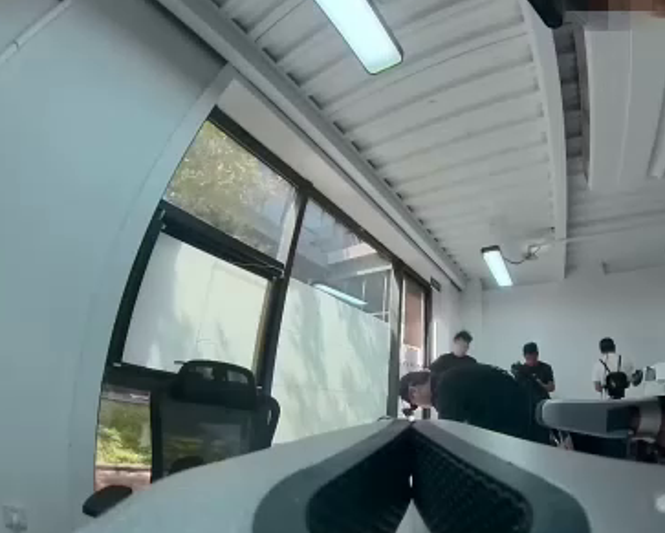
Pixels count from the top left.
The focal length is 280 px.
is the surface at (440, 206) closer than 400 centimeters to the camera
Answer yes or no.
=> Yes.
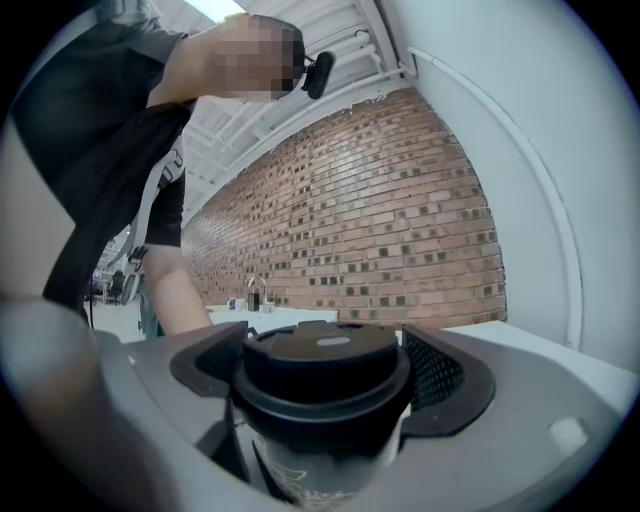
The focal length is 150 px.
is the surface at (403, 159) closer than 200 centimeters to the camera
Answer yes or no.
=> Yes.
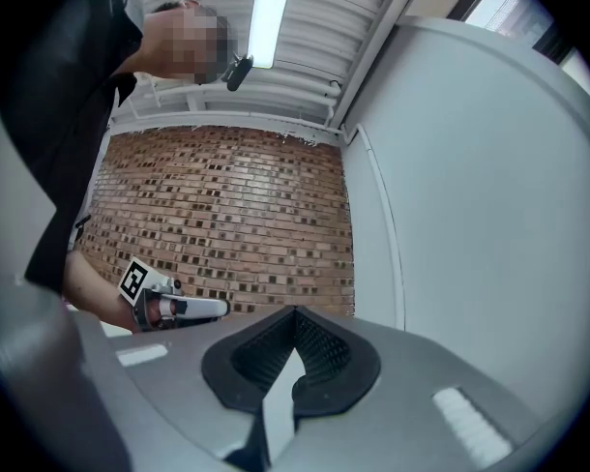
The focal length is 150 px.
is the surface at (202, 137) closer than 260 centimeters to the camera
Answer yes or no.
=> Yes.
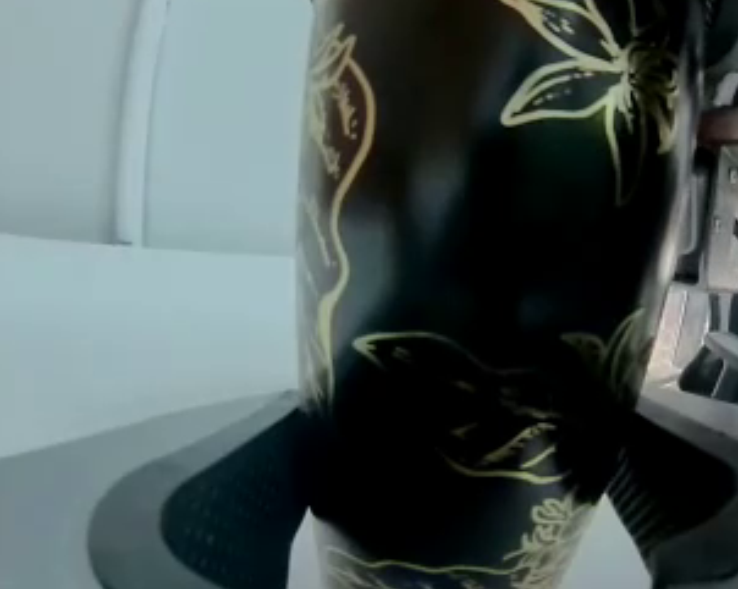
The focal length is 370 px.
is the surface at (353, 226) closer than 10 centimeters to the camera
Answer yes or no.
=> Yes.
